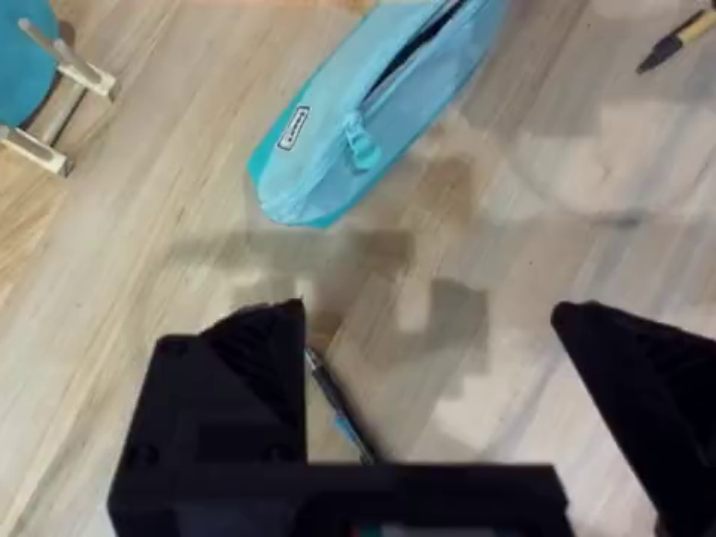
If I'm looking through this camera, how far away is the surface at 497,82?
Somewhere near 42.9 centimetres.
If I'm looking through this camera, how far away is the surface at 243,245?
Somewhere near 40.4 centimetres.
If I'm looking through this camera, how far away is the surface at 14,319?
Somewhere near 38.4 centimetres.
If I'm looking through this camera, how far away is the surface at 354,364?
Somewhere near 40.6 centimetres.
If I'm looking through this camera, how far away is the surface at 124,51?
Somewhere near 40.3 centimetres.
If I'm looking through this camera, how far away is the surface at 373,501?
Somewhere near 9.2 centimetres.
